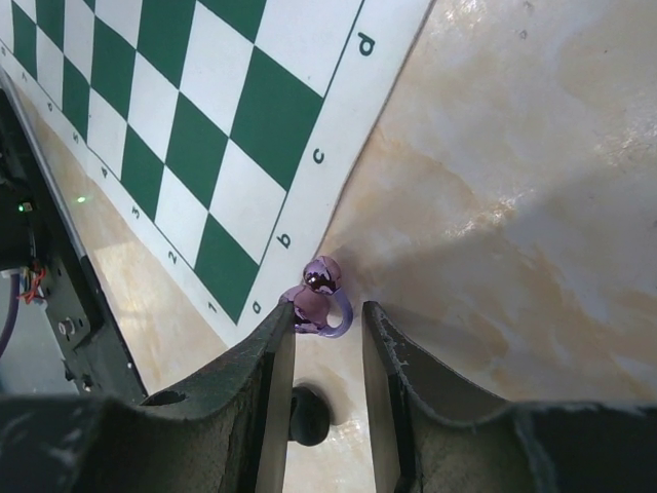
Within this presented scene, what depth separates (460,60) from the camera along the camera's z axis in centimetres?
11.1

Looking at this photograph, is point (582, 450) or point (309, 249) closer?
point (582, 450)

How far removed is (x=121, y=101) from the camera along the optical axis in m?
0.225

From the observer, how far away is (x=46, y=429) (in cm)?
3.2

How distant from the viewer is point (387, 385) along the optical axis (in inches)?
3.43

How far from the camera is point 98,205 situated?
0.279 meters

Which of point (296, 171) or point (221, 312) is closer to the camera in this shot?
point (296, 171)

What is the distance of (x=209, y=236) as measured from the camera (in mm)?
202

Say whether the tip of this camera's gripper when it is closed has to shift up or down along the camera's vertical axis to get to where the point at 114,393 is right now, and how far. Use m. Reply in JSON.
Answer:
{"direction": "down", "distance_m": 0.087}

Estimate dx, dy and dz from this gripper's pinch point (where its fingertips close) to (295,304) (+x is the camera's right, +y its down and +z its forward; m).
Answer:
(-0.012, -0.002, 0.000)

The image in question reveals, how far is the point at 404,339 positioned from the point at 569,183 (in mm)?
53

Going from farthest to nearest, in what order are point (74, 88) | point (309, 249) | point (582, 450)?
point (74, 88)
point (309, 249)
point (582, 450)

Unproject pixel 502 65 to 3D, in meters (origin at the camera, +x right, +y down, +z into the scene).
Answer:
(0.042, -0.043, 0.105)

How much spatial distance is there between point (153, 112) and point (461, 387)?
0.189 m

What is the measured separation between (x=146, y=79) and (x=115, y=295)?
150mm

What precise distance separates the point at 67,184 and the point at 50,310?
124 mm

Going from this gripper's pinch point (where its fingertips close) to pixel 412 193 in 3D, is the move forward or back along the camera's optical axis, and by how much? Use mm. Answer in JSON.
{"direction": "back", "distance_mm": 19}

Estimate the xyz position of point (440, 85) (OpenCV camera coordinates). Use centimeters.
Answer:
(3.0, -4.2, 11.6)

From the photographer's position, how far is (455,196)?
12.1 cm

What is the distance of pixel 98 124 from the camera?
0.248m

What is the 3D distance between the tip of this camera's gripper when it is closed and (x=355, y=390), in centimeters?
3.8

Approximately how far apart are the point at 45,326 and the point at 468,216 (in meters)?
0.412

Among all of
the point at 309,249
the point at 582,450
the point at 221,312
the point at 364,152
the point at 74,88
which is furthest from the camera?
the point at 74,88

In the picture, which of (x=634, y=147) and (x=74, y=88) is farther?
(x=74, y=88)

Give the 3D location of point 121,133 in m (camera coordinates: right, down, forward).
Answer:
(-0.107, -0.059, 0.233)

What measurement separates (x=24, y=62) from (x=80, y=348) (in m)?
0.207

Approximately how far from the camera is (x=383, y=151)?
133 mm
